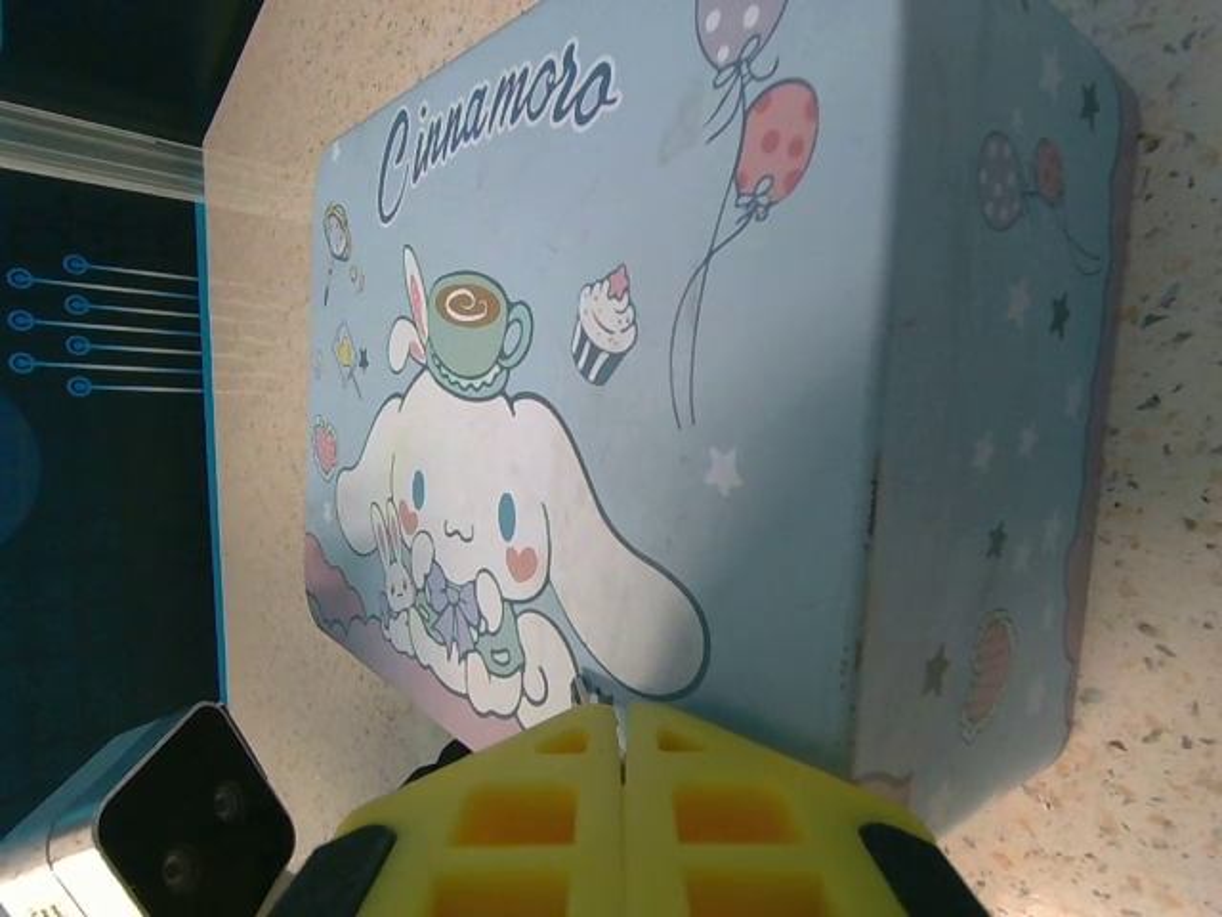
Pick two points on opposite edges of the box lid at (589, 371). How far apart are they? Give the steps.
Physical span ≈ 17.2 cm
Edge pixels: (309, 341), (1101, 427)
Apparent span = √((1101 - 309)² + (427 - 341)²) = 797 px
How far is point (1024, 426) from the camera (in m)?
0.099
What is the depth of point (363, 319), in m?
0.166
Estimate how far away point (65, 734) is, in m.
0.608
